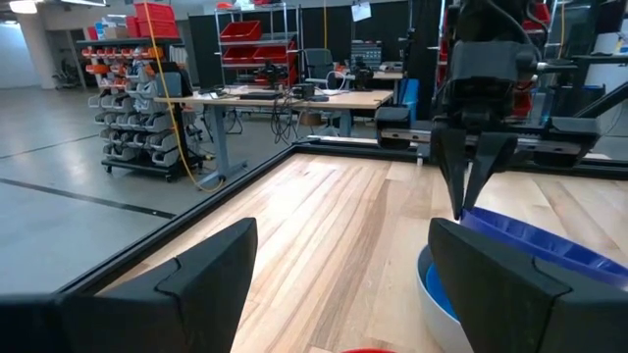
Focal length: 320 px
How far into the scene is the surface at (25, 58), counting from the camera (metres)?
approximately 5.267 metres

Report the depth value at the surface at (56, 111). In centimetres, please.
approximately 520.5 centimetres

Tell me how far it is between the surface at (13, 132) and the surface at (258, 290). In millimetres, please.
approximately 5932 millimetres

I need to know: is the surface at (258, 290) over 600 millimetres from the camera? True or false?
false

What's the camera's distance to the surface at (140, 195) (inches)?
approximately 108.4 inches

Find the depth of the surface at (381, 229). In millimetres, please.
approximately 469 millimetres

